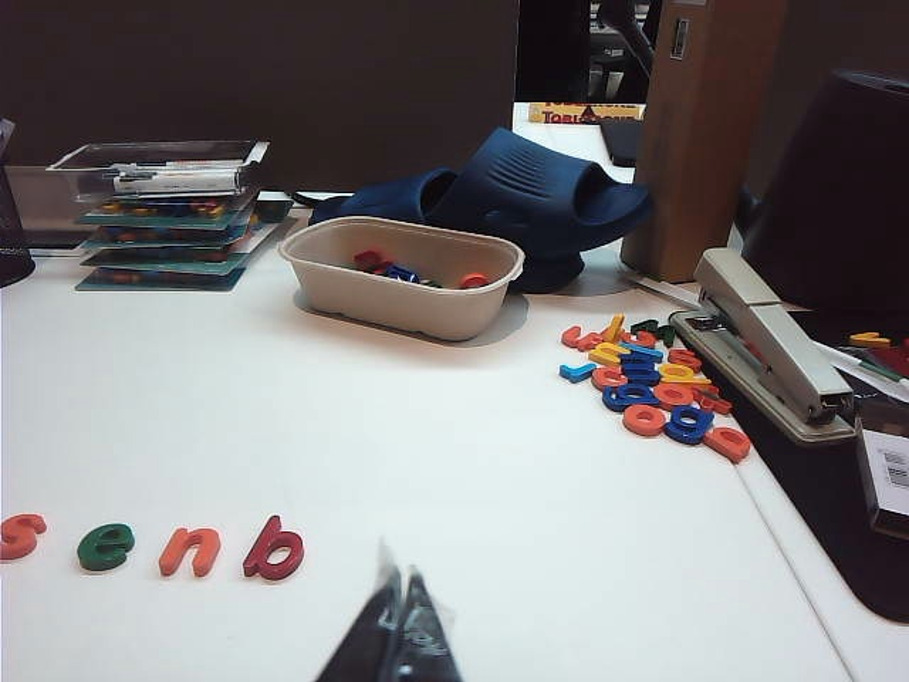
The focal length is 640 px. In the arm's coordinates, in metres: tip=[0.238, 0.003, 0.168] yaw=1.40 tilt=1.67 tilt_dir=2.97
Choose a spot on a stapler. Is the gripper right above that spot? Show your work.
Stapler: pixel (743, 330)
Spot straight below the gripper: below the image
Gap right in the image ~ 0.187 m
Gap up in the image ~ 0.316 m
Image right, in the arm's axes = (cos(yaw), sin(yaw)) = (cos(1.40), sin(1.40)) = (0.170, 0.985)
Image up, in the arm's axes = (-sin(yaw), cos(yaw)) = (-0.985, 0.170)
Move = gap right * image right + gap up * image up = 0.187 * (0.170, 0.985) + 0.316 * (-0.985, 0.170) = (-0.279, 0.238) m
New position = tip + move = (0.238, 0.003) + (-0.279, 0.238) = (-0.041, 0.241) m
Distance to move = sqrt((-0.279)**2 + 0.238**2) = 0.367 m
Lined up (within 0.02 m)? 0.367 >= 0.02, so no
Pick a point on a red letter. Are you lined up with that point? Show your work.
Red letter: pixel (273, 539)
Spot straight below the gripper: below the image
Gap right in the image ~ -0.080 m
Gap up in the image ~ 0.159 m
Image right, in the arm's axes = (cos(yaw), sin(yaw)) = (cos(1.40), sin(1.40)) = (0.170, 0.985)
Image up, in the arm's axes = (-sin(yaw), cos(yaw)) = (-0.985, 0.170)
Move = gap right * image right + gap up * image up = -0.080 * (0.170, 0.985) + 0.159 * (-0.985, 0.170) = (-0.170, -0.052) m
New position = tip + move = (0.238, 0.003) + (-0.170, -0.052) = (0.068, -0.049) m
Distance to move = sqrt((-0.170)**2 + (-0.052)**2) = 0.178 m
Lined up (within 0.02 m)? 0.178 >= 0.02, so no
